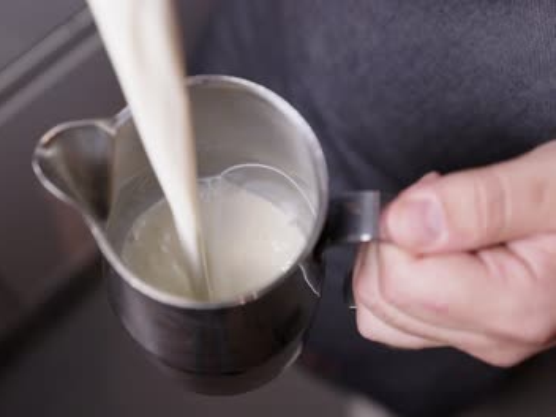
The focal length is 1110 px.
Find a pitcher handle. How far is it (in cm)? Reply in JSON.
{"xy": [353, 225], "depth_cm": 35.7}
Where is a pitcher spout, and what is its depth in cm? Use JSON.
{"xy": [78, 166], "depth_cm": 37.2}
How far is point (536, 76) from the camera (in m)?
0.437
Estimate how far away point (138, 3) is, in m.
0.348
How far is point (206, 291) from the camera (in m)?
0.403
